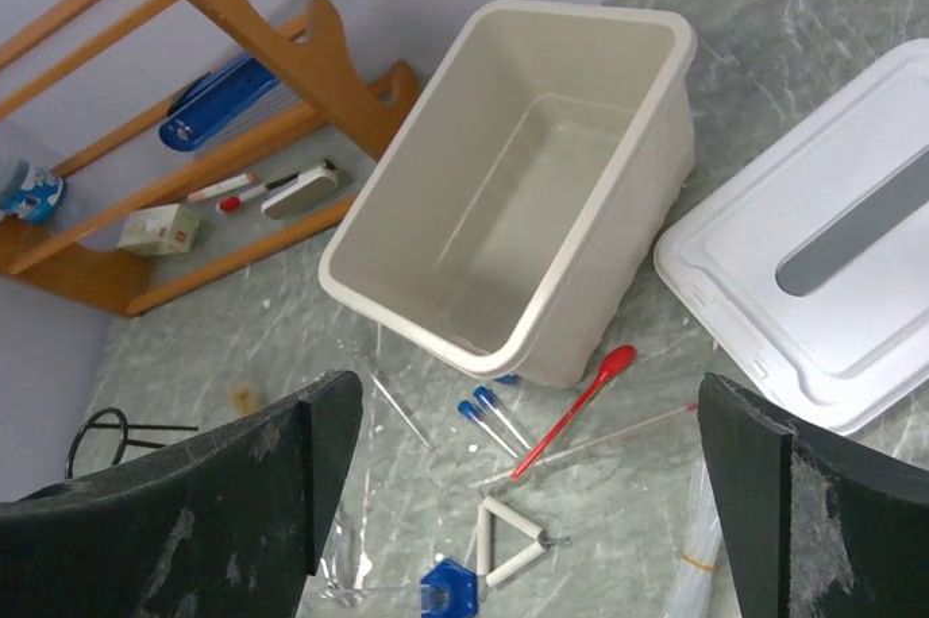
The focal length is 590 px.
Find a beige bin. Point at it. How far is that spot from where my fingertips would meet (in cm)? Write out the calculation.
Where the fingertips would meet: pixel (528, 388), depth ≈ 14.9 cm
Beige bin: pixel (486, 250), depth ≈ 58.9 cm
Forward = object depth - fingertip depth = 58.9 - 14.9 = 44.0 cm
Right of the fingertips ≈ -5.8 cm
Down from the fingertips ≈ -8.3 cm
Straight-line distance = sqrt(forward^2 + right^2 + down^2) = sqrt(44.0^2 + (-5.8)^2 + (-8.3)^2) = 45.2 cm
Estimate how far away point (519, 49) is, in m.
0.529
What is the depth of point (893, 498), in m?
0.066
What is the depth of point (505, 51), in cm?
52.9
